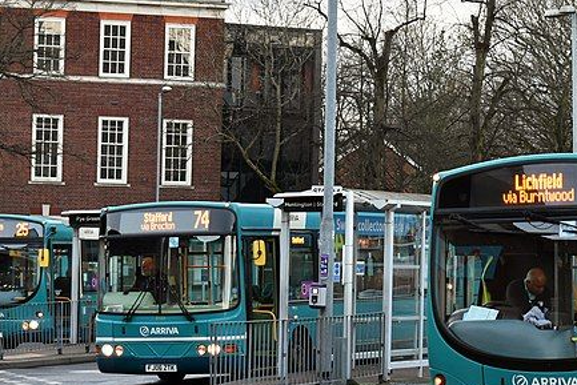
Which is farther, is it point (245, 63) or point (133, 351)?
point (245, 63)

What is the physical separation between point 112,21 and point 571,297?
171 feet

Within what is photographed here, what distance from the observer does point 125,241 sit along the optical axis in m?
25.2

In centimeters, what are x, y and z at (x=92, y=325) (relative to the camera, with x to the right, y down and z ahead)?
(-437, 297, 3450)

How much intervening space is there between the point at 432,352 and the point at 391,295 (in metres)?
9.35

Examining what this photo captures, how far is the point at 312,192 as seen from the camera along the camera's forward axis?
79.2ft

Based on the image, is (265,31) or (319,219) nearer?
(319,219)

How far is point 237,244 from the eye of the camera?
25.2 meters

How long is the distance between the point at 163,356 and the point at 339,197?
12.6 ft

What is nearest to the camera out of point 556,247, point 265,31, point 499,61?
point 556,247

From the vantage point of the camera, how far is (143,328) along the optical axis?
24700 millimetres

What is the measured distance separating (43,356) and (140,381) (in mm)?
4890

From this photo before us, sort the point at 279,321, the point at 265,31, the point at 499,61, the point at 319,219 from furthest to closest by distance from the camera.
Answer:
the point at 265,31 → the point at 499,61 → the point at 319,219 → the point at 279,321

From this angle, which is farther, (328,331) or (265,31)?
(265,31)

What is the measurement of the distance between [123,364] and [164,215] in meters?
2.51

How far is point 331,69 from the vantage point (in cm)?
2387

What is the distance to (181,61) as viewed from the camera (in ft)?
214

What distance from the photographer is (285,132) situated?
58552 millimetres

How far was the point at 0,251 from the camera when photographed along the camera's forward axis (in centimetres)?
3628

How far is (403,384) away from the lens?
24.2 m

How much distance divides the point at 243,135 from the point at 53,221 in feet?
78.6

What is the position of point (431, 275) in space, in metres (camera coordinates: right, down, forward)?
(1.42, 0.82, 15.41)

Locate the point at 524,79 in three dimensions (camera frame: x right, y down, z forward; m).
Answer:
(6.87, -3.30, 45.05)
